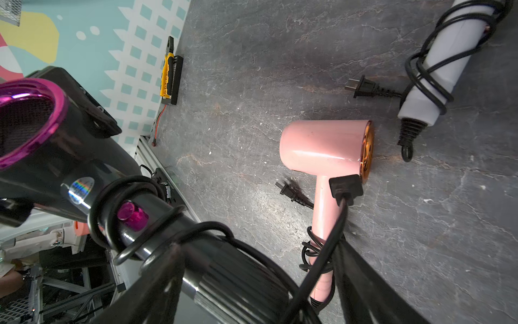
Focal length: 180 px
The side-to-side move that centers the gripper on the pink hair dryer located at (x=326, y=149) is 3.4 inches to the right.
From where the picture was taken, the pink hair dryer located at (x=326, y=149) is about 8.8 inches away.
